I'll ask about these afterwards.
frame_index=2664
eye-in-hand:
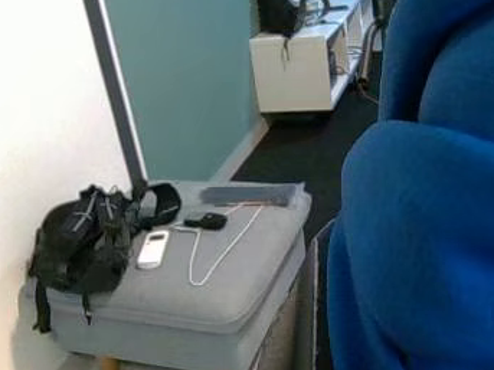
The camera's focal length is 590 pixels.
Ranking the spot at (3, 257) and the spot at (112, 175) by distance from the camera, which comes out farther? I think the spot at (112, 175).
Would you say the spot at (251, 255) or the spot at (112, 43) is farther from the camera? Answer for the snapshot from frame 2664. Farther: the spot at (112, 43)
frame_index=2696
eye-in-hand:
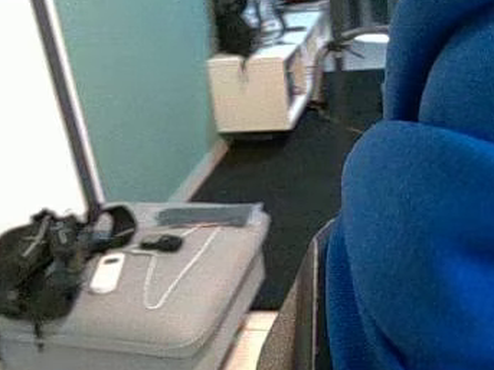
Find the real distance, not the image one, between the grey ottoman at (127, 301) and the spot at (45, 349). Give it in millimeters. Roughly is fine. Straight line: 178 mm.
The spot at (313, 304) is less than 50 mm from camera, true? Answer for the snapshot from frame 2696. nope
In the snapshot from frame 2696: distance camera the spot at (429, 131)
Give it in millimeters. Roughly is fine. It's about 61 mm away.
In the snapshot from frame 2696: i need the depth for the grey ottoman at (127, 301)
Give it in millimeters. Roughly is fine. 1101 mm, roughly.
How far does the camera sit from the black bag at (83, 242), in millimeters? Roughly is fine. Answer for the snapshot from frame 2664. About 1106 mm from the camera.
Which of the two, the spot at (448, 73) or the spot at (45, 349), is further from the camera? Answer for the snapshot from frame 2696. The farther one is the spot at (45, 349).
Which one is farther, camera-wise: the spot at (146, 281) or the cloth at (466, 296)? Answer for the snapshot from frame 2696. It would be the spot at (146, 281).
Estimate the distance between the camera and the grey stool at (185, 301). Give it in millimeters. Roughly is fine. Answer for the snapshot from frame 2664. Approximately 1072 mm.
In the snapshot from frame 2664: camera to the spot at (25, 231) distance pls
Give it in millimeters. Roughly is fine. It's about 1186 mm away.
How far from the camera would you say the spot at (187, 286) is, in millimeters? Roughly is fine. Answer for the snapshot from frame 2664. That's 1093 mm.
